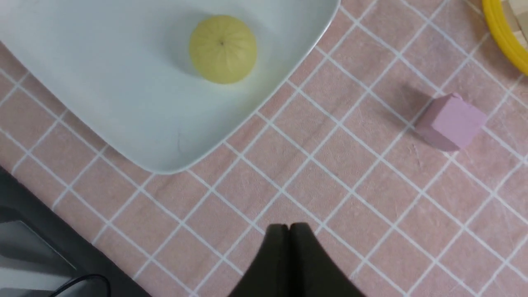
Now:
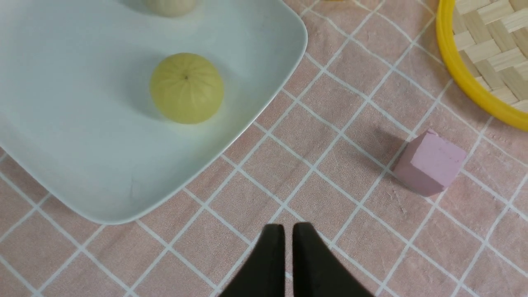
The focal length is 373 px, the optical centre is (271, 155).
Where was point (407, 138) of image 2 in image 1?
[434, 95]
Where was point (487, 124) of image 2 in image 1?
[518, 81]
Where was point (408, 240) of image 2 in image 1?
[421, 189]
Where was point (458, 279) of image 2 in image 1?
[463, 223]
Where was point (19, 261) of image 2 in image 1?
[92, 198]
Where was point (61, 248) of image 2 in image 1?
[124, 188]
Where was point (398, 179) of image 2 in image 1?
[419, 134]
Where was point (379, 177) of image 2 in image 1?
[401, 132]
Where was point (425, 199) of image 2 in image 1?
[443, 154]
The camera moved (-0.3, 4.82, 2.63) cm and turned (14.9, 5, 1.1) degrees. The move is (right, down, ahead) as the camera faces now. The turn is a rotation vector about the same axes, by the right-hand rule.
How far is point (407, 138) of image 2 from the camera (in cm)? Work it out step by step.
In image 1: (434, 95)
Lens distortion: small
Without the rotation = (434, 95) rotated by (-14.9, -5, -1.1) degrees = (395, 190)
Disparity in y = 190 - 138 = 52 px
Pixels from centre = 190 - 155 = 35 px
Depth = (focal length * move down - pixels from centre * move ahead) / disparity = (373 * 4.82 - 35 * 2.63) / 52 = (1797.86 - 92.05) / 52 = 1705.81 / 52 = 32.8 cm
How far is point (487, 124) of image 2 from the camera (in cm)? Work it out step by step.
In image 1: (518, 81)
Lens distortion: small
Without the rotation = (518, 81) rotated by (-14.9, -5, -1.1) degrees = (469, 176)
Disparity in y = 176 - 124 = 52 px
Pixels from centre = 176 - 155 = 21 px
Depth = (focal length * move down - pixels from centre * move ahead) / disparity = (373 * 4.82 - 21 * 2.63) / 52 = (1797.86 - 55.23) / 52 = 1742.63 / 52 = 33.5 cm
